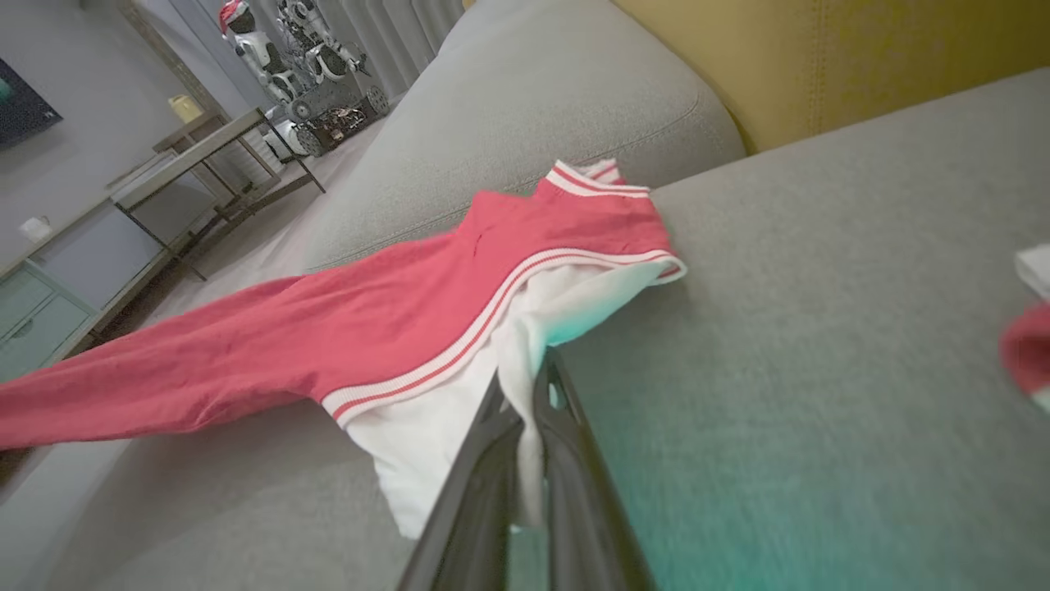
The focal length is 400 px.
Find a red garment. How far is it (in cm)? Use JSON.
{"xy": [355, 325], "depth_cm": 20.0}
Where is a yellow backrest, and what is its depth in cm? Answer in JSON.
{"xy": [814, 64], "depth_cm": 31.6}
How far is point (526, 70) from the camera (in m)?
0.60
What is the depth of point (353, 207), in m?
0.53
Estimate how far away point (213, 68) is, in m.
2.99
